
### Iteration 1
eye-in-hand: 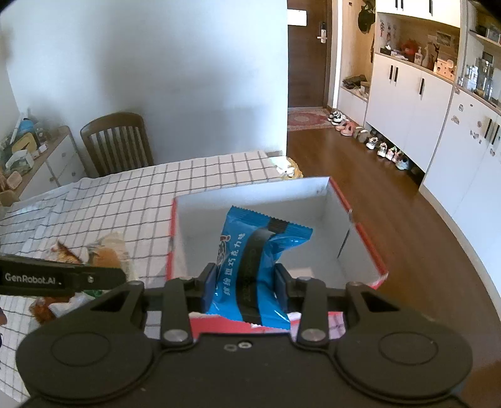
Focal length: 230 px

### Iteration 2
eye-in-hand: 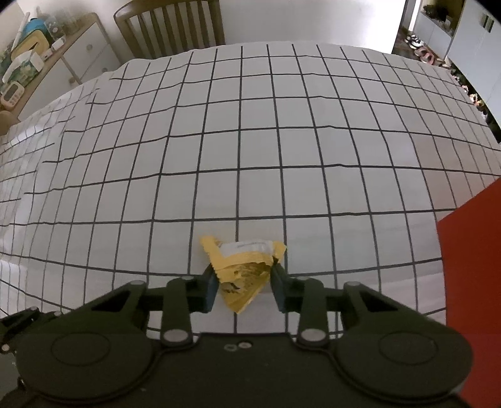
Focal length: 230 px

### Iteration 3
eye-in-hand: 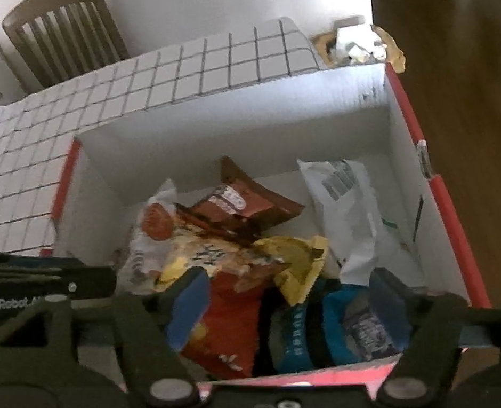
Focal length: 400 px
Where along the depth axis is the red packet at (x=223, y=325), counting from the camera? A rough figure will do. 23 centimetres
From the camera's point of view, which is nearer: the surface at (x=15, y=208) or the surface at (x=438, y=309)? The surface at (x=438, y=309)
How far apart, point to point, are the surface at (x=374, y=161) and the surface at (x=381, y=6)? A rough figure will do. 183 centimetres
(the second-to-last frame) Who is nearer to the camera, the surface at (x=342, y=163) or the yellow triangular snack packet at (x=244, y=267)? The yellow triangular snack packet at (x=244, y=267)
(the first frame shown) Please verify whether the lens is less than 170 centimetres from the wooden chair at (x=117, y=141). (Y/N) Y
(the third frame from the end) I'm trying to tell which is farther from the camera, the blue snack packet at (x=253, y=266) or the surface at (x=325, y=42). The surface at (x=325, y=42)
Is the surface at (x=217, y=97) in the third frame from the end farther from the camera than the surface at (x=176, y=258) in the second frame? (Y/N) Y
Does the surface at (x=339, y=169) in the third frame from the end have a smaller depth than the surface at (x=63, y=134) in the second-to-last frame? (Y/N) N
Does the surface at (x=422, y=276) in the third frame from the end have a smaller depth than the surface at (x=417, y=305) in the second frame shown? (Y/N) N
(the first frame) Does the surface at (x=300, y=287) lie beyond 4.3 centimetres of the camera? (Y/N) Y
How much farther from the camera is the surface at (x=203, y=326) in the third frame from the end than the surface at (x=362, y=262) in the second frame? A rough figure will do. 9 centimetres
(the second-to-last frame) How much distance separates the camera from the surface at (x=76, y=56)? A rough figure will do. 51 centimetres
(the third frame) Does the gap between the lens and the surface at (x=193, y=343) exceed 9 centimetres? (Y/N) Y
